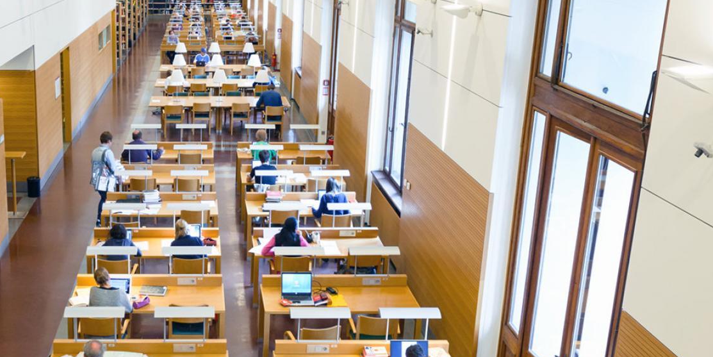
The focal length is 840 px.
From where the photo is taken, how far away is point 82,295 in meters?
7.91

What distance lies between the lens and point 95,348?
6246mm

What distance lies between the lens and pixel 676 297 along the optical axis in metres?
4.66

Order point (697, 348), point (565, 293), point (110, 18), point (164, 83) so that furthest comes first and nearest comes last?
point (110, 18) → point (164, 83) → point (565, 293) → point (697, 348)

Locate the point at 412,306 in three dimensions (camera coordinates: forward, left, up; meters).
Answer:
(8.50, -0.55, -1.28)

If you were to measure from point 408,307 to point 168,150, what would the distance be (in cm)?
732

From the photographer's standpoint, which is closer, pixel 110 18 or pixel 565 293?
pixel 565 293

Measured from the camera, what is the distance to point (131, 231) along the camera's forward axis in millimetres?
9660

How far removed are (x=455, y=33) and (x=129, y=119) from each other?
497 inches

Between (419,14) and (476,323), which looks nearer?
(476,323)

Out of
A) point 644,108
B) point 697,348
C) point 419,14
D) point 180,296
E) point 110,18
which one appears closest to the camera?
point 697,348

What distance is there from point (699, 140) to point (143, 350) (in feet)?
15.2

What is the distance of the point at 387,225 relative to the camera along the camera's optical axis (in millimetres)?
11089

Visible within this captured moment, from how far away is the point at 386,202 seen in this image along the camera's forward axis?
1112 cm

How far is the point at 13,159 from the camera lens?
40.7 feet

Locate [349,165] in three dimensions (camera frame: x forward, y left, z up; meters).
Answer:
(13.56, 0.13, 0.21)

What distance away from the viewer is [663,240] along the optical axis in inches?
189

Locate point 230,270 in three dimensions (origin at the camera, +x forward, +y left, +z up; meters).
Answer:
(10.89, 1.64, -1.20)

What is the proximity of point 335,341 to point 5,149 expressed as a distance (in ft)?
25.3

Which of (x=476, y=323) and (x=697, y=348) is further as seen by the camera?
(x=476, y=323)

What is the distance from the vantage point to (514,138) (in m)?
7.27

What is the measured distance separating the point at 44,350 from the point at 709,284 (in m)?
6.52

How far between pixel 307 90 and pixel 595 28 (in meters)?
13.7
